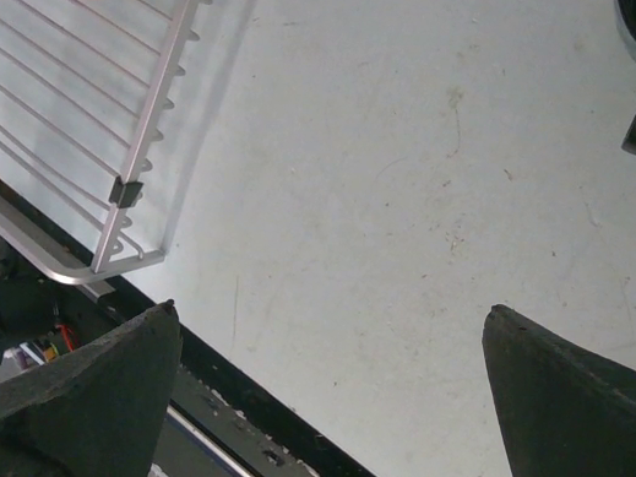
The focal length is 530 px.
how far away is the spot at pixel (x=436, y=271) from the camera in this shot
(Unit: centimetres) 34.2 cm.
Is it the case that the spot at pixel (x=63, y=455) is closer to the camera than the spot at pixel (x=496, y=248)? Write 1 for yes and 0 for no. 1
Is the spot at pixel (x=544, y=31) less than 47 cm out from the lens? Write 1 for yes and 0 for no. 1
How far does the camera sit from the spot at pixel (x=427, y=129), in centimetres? 32.8 cm.
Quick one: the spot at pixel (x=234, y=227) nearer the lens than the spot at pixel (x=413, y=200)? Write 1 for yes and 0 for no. 0
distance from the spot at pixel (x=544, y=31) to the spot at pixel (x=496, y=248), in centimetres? 12.6 cm.
